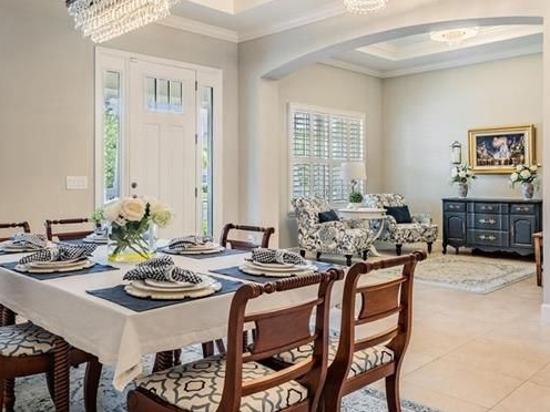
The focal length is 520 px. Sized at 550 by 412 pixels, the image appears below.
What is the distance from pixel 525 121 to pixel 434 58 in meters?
1.70

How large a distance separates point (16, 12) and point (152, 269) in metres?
3.82

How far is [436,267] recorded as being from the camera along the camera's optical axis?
696 centimetres

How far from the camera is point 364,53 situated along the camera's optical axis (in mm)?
7990

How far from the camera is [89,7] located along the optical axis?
314 centimetres

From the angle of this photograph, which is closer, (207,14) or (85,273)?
(85,273)

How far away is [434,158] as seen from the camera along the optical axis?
8.92 m

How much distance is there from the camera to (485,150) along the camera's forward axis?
8280 mm

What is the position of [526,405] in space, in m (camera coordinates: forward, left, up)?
(2.78, -1.28, -1.02)

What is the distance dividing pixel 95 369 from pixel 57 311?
1.53ft

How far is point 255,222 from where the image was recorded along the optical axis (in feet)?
21.3

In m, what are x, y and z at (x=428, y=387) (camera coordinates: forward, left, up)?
(3.01, -0.86, -1.01)

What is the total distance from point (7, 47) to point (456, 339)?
4.49 meters

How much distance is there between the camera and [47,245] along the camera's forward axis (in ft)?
9.05

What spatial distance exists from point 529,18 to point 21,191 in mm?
4633

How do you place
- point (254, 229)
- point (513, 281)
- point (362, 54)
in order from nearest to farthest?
point (254, 229) < point (513, 281) < point (362, 54)

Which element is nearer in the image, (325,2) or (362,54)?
(325,2)

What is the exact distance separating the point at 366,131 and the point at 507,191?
8.05 feet

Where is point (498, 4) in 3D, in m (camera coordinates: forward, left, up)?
(4.34, -1.85, 1.69)

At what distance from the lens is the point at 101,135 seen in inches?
203

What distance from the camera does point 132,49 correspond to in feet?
17.7

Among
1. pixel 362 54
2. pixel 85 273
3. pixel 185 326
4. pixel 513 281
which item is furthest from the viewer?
pixel 362 54

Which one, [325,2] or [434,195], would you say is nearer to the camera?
[325,2]
